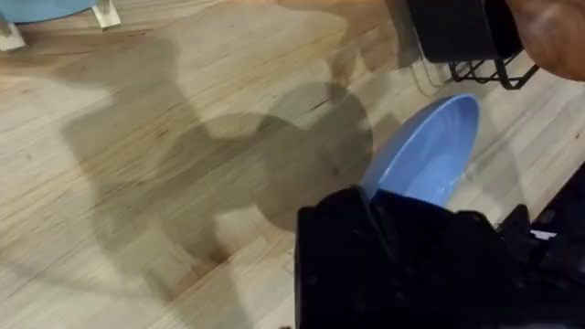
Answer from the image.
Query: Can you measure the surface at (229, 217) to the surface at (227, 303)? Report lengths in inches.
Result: approx 3.8in
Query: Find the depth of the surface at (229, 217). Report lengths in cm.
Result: It's about 35.0cm away.
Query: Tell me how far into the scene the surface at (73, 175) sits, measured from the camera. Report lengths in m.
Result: Approximately 0.277m.
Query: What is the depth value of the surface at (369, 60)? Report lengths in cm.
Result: 41.6cm or so.
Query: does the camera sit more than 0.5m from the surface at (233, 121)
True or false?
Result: false
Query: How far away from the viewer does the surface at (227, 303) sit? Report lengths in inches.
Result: About 14.2in.
